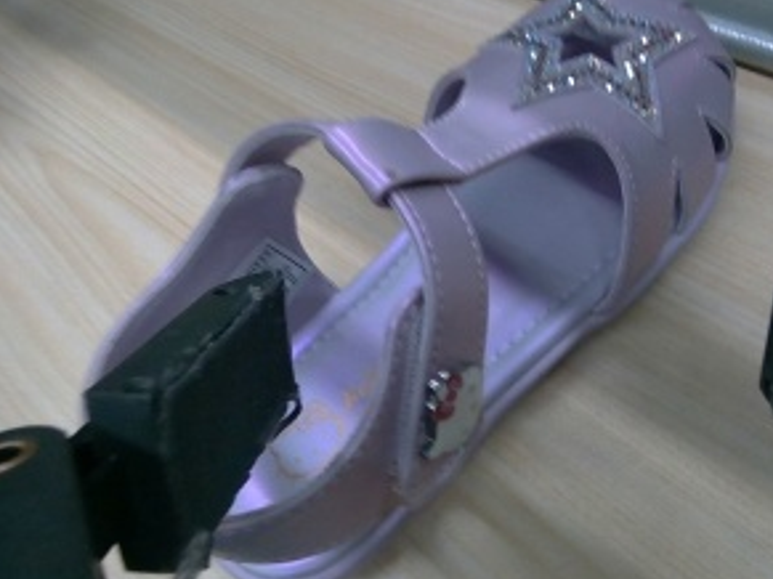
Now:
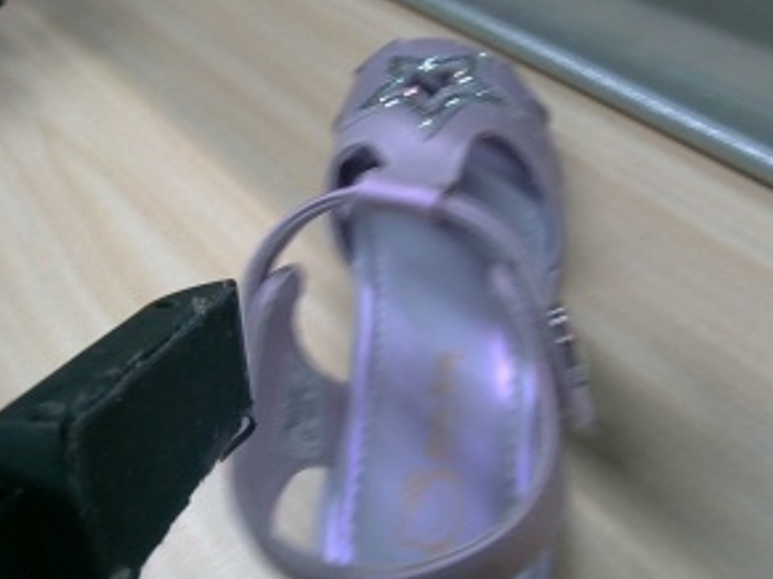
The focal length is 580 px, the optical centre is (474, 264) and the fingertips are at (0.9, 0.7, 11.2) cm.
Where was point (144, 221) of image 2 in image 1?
[167, 241]
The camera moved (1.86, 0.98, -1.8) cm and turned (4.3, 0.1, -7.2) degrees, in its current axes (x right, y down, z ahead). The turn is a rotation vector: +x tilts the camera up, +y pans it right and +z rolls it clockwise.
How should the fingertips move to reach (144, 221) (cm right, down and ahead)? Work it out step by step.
Same point in image 1: (167, 241)
Lens distortion: small
Corrected for the turn = (167, 241) rotated by (-4.3, -0.1, 7.2) degrees = (169, 246)
Disparity in x = 169 - 144 = 25 px
Pixels from centre = 169 - 474 = -305 px
Depth = (focal length * move right - pixels from centre * move ahead) / disparity = (580 * 1.86 - (-305) * (-1.8)) / 25 = (1078.8 - 549) / 25 = 529.8 / 25 = 21.2 cm
Right of the camera = (x - centre x) * depth / focal length = (144 - 474) * 21.2 / 580 = -12.1 cm
Down from the camera = (y - centre y) * depth / focal length = (221 - 264) * 21.2 / 580 = -1.6 cm
Offset = (right, down, depth) - fingertips = (-12.1, -1.6, 21.2) - (0.9, 0.7, 11.2) = (-13.0, -2.3, 10.0) cm
If I closed now, would that point be between the fingertips? no
